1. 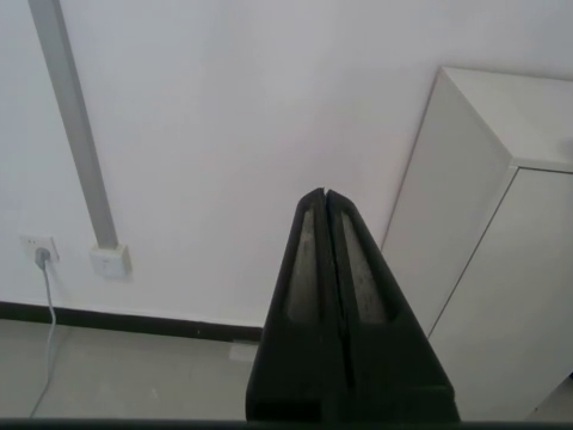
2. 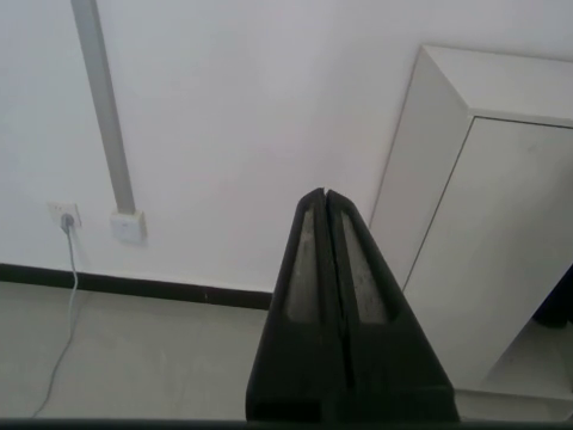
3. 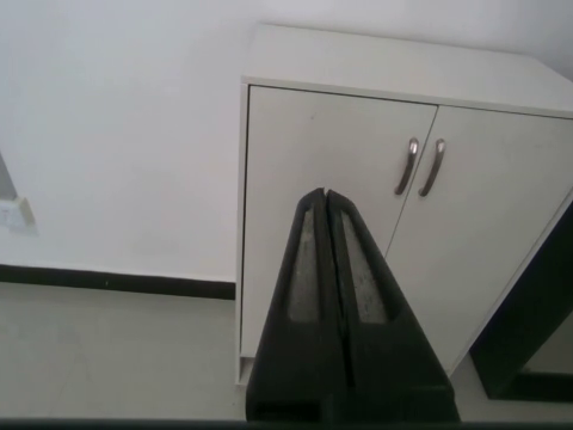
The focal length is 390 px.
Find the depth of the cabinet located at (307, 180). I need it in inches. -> 21.9 inches
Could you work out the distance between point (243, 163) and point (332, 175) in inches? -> 5.0 inches
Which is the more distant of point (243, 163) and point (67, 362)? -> point (67, 362)
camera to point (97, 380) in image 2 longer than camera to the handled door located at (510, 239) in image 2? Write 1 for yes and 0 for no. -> 1
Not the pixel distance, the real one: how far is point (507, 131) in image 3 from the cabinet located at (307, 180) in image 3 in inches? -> 10.9 inches
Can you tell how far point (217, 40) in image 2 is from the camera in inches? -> 26.7 inches
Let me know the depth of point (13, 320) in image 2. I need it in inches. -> 40.2 inches
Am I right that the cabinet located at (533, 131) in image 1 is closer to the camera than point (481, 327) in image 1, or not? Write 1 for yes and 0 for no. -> 1
